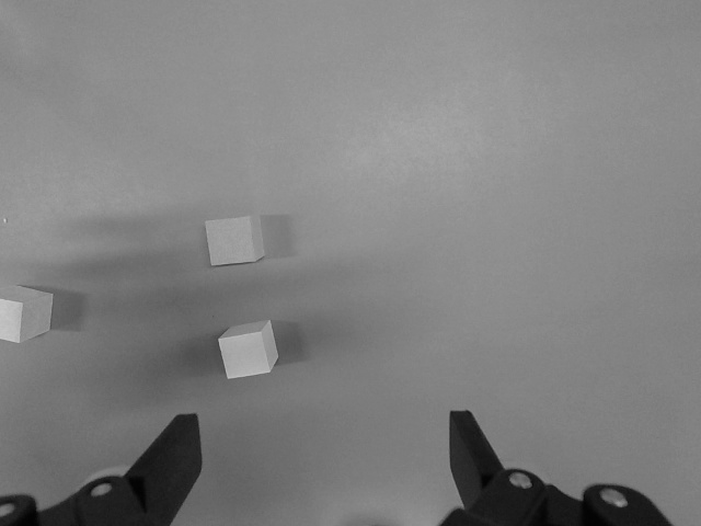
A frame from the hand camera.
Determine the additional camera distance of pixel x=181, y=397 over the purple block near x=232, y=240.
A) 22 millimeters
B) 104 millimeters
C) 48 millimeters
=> B
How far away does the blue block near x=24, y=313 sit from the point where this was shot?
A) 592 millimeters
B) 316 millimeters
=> A
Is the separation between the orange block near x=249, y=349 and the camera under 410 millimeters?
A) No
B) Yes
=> A
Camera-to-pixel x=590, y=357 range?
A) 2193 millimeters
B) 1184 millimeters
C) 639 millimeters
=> C
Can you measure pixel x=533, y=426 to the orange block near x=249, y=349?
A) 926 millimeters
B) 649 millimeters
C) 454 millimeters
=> C
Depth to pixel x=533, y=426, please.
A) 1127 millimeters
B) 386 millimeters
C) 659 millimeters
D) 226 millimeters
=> C
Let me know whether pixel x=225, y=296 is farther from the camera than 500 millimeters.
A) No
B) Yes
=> B
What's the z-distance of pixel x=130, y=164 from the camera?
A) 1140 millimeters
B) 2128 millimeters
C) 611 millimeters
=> C
